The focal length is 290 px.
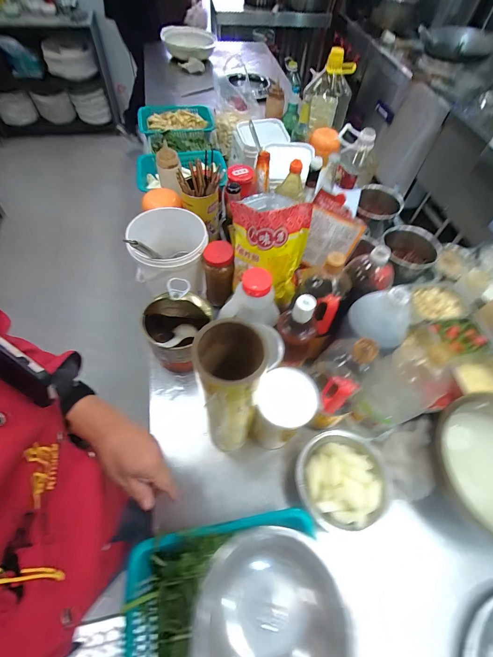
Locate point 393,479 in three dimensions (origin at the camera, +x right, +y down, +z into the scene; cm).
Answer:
(29.3, 30.1, 58.8)

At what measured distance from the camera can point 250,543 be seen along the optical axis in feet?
1.192

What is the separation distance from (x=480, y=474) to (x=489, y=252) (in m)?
0.733

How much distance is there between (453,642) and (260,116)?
4.991 ft

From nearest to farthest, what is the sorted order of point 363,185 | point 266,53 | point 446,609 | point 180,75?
point 446,609
point 363,185
point 180,75
point 266,53

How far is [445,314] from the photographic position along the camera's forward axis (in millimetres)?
791

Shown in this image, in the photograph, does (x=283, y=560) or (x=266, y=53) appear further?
(x=266, y=53)

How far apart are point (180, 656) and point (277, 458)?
0.320 metres

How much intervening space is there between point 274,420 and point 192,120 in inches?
50.01

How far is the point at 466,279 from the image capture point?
0.792m

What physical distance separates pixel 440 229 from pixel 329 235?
1.919 metres

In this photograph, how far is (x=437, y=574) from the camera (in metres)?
0.566

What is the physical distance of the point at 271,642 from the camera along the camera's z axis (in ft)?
1.119

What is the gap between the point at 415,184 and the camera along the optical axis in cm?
208.5

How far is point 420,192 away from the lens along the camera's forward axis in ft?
7.075

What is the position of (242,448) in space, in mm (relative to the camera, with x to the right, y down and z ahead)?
(-9, 258, 629)

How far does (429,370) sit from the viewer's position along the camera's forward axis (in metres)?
0.468

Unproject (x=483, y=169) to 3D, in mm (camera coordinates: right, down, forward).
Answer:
(1366, -919, 1696)

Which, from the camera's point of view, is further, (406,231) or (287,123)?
(287,123)

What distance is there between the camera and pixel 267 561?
0.368 meters

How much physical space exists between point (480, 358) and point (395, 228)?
417 millimetres

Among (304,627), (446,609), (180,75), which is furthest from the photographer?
(180,75)

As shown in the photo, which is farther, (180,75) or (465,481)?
(180,75)
